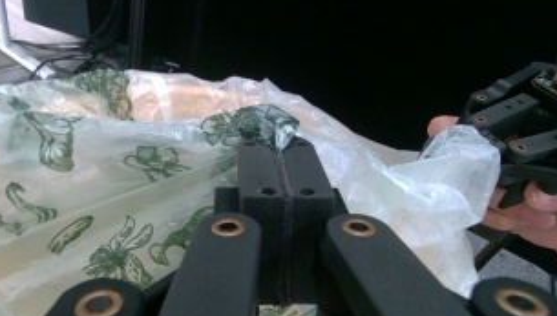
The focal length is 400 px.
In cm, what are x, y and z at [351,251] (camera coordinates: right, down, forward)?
(1.3, 1.7, 7.3)

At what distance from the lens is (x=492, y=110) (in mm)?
211

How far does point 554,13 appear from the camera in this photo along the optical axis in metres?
0.935

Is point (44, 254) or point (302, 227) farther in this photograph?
point (44, 254)

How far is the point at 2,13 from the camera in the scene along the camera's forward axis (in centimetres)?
177.3

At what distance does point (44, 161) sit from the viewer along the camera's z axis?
12.4cm

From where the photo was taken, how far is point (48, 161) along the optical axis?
0.405 feet

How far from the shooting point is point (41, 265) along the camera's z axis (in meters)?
0.122

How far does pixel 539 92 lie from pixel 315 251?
0.613ft

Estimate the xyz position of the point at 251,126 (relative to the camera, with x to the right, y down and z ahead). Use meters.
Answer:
(-0.009, -0.010, 0.128)

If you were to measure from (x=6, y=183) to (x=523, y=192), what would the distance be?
23.9 centimetres

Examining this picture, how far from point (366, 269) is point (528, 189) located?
7.31 inches

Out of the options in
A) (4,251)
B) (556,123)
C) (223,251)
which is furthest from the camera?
(556,123)

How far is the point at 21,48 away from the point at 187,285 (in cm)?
225.1

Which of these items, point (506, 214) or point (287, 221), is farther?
point (506, 214)

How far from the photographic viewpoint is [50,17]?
6.114 ft

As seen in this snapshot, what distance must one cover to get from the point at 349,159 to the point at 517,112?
4.43 inches

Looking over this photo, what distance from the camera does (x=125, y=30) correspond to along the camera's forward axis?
5.929 ft

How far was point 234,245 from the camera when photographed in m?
0.072

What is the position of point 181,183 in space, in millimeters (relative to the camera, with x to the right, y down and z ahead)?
(-31, 8, 124)

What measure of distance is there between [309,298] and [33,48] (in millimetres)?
2253

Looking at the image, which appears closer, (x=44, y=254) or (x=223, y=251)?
(x=223, y=251)

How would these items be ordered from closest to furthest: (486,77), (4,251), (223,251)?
1. (223,251)
2. (4,251)
3. (486,77)
